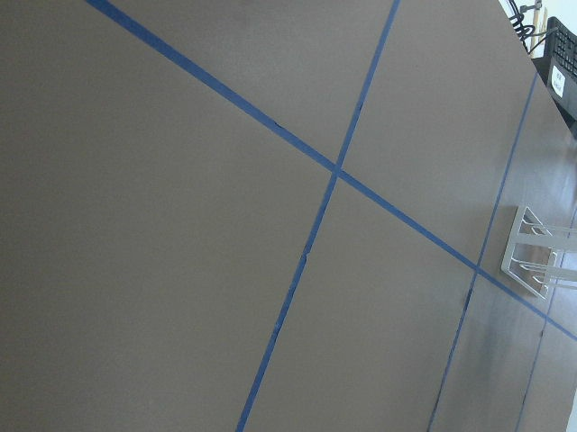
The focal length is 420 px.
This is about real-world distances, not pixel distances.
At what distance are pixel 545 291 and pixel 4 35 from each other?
106.6 centimetres

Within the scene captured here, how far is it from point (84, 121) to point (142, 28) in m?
0.088

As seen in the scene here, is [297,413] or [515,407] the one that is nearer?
[297,413]

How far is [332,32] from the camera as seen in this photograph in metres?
0.452

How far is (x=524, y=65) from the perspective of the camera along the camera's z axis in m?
0.755

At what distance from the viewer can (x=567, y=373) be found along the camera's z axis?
44.87 inches

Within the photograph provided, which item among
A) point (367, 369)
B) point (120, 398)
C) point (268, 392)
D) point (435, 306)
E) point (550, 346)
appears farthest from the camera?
point (550, 346)

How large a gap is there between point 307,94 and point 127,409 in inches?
13.50

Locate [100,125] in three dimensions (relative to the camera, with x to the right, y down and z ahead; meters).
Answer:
(-0.141, -0.070, 0.315)

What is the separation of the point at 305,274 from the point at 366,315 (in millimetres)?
131

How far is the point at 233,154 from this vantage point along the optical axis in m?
0.391

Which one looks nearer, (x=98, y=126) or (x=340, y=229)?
(x=98, y=126)

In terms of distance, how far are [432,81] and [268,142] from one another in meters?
0.297

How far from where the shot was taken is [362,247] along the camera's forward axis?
52.5cm

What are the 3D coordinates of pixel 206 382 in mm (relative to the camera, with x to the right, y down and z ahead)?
(-78, 156, 400)

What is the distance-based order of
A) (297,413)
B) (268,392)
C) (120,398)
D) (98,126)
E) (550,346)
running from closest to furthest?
(98,126) → (120,398) → (268,392) → (297,413) → (550,346)

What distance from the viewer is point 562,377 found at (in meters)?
1.109

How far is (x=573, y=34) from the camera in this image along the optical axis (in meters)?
1.112

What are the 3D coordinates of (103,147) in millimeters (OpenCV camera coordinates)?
(-141, -54, 318)

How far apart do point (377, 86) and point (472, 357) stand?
0.531 meters

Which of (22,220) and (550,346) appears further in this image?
(550,346)

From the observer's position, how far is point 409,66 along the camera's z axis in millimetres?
544

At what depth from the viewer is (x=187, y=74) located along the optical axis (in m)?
0.354
